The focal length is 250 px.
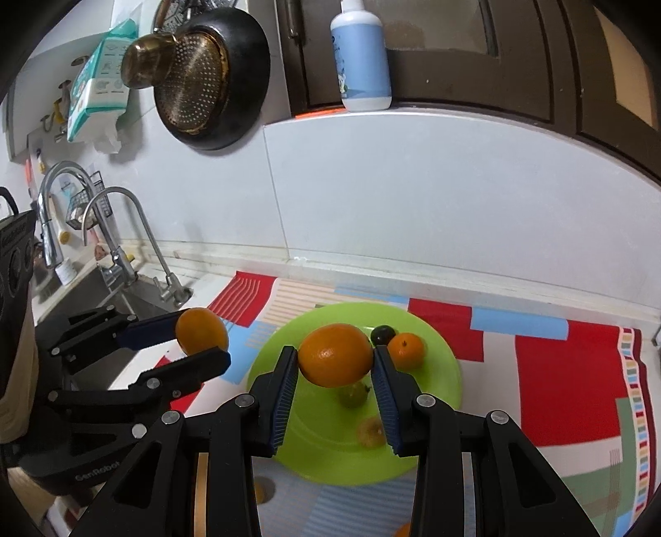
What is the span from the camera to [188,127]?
0.26 meters

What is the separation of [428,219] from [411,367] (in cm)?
16.6

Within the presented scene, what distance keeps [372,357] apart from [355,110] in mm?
262

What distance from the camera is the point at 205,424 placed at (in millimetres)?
64

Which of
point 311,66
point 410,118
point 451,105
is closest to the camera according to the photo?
point 410,118

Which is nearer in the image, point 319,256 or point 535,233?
point 535,233

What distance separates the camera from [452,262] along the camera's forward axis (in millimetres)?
294

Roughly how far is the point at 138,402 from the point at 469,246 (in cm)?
32.9

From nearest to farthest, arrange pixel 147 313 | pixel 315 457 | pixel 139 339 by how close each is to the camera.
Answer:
1. pixel 139 339
2. pixel 315 457
3. pixel 147 313

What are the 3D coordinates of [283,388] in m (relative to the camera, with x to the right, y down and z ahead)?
(-0.019, 0.038, 0.086)

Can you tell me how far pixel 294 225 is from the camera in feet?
1.15

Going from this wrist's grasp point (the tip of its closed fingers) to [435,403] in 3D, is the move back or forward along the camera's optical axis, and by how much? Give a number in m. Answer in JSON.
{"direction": "back", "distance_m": 0.058}

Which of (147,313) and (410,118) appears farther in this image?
(147,313)

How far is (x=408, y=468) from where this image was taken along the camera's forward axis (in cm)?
16.0

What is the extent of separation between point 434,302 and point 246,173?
313mm

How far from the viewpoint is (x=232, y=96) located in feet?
0.71

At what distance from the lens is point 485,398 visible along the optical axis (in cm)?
21.3

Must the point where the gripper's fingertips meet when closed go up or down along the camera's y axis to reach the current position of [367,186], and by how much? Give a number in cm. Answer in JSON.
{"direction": "up", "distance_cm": 14.9}

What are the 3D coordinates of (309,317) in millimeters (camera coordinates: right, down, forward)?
(-31, 42, 314)

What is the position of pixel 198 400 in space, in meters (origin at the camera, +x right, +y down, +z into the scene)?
(-0.159, 0.136, 0.246)

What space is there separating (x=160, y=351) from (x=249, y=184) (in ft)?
0.93

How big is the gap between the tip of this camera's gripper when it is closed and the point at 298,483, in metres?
0.15

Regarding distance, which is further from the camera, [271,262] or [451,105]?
[271,262]

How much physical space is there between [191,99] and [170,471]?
36.5cm

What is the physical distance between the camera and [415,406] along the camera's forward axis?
7.1cm

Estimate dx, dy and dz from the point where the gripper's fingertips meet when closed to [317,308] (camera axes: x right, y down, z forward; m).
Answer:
(-0.024, -0.003, 0.220)

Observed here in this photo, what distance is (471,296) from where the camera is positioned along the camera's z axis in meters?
0.29
